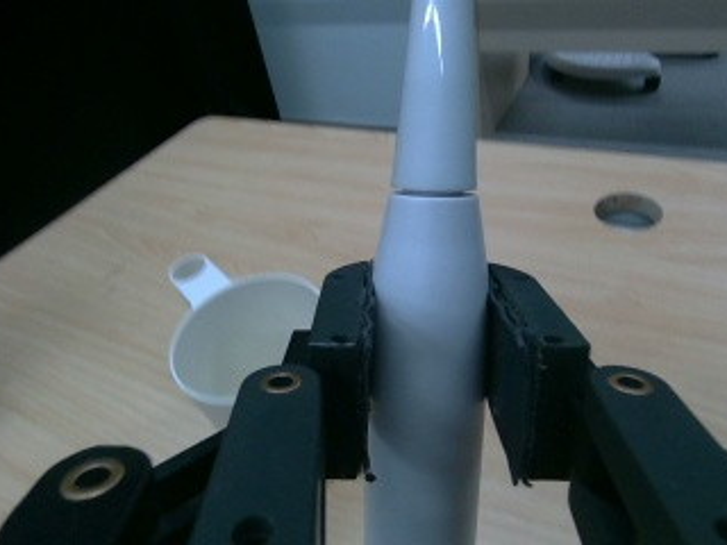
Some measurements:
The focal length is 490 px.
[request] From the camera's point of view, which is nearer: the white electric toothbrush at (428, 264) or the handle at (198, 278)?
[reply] white electric toothbrush
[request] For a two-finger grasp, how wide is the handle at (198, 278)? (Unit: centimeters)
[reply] 2.3
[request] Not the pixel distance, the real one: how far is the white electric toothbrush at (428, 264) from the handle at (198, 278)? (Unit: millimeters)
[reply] 201
